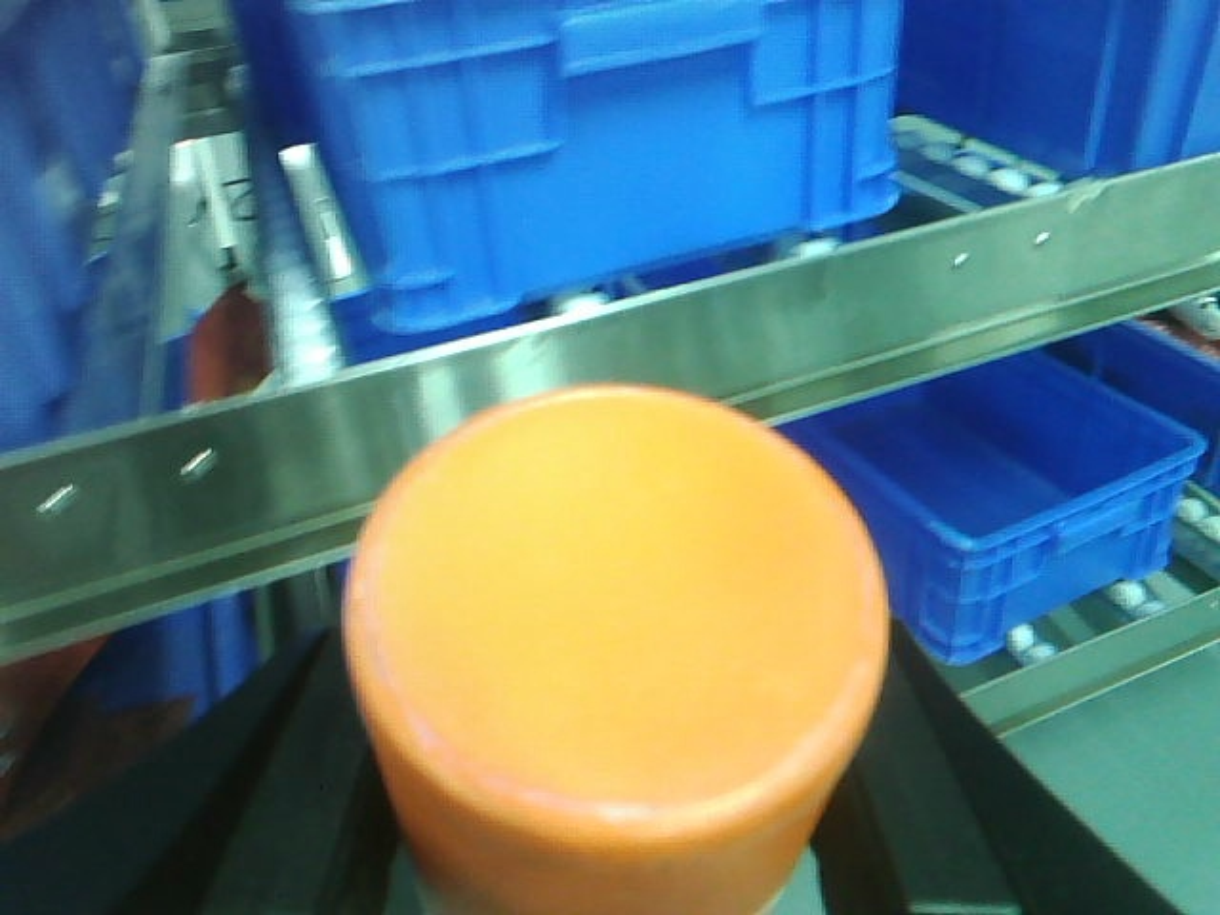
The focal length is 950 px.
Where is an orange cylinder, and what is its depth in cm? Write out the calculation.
Pixel: (614, 610)
Endpoints: (345, 649), (887, 649)
Size in the image = 887 - 345 = 542 px
Physical size: about 4.6 cm
Distance = focal length * physical size / size in the image = 950 * 4.6 / 542 = 8.1 cm
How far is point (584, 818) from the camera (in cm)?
7.0
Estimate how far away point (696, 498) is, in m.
0.090
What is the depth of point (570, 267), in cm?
52.6
